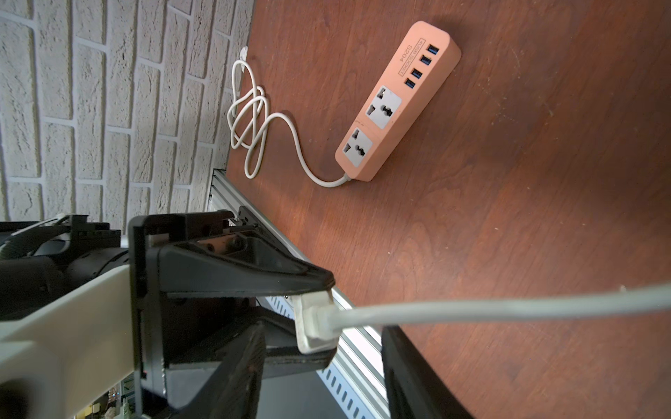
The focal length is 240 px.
(1) Suppose the salmon power strip at (396,109) were placed in the small white plug at (314,326)'s spot. Would it appear larger in the camera image than it does now?
Solution: Yes.
(2) If a level laser beam moves upward across the image from its bottom, which of the small white plug at (314,326) or the salmon power strip at (396,109) does it cross first?
Solution: The small white plug.
